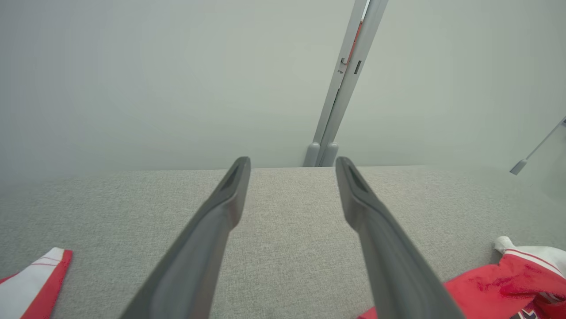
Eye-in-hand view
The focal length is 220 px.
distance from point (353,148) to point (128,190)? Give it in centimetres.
About 63.5 centimetres
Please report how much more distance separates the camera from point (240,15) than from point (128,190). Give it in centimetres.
About 15.3 centimetres
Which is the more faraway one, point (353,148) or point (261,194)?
Point (353,148)
